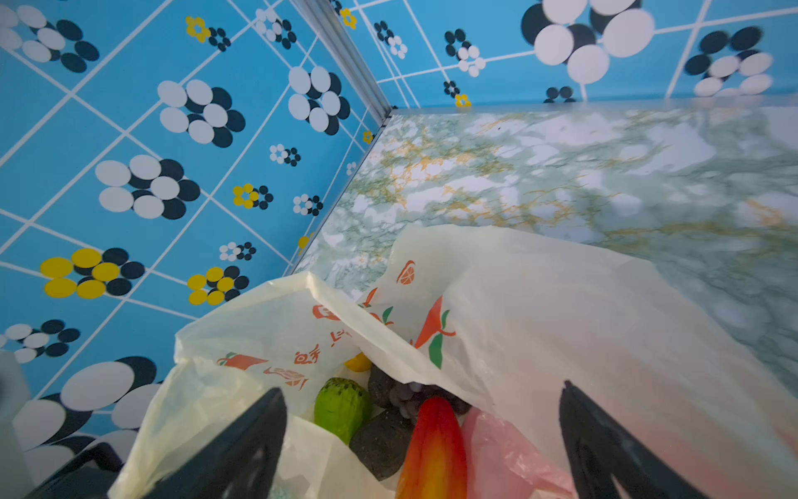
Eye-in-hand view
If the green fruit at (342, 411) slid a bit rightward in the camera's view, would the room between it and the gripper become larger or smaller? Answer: smaller
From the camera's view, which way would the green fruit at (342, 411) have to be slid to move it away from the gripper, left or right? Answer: left
